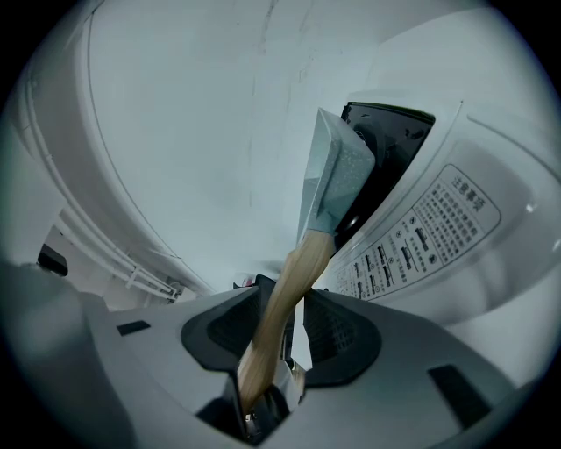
<question>I'd like the distance from the camera to the handle at (285, 288). Round it.</question>
<answer>About 10 centimetres.</answer>
<question>I'd like the distance from the camera to the point at (185, 279). Round it.</question>
<answer>About 192 centimetres.</answer>
<question>I'd like the distance from the camera to the point at (263, 261). Round it.</question>
<answer>About 105 centimetres.</answer>
<question>I'd like the distance from the camera to the point at (265, 226). Round it.</question>
<answer>About 74 centimetres.</answer>
<question>I'd like the distance from the camera to the point at (220, 255). Round it.</question>
<answer>About 107 centimetres.</answer>
<question>I'd like the distance from the camera to the point at (229, 304). Round it.</question>
<answer>About 7 centimetres.</answer>
<question>Next: depth of the point at (206, 234) minus depth of the point at (240, 169). Round it.</question>
<answer>Something like 37 centimetres.</answer>
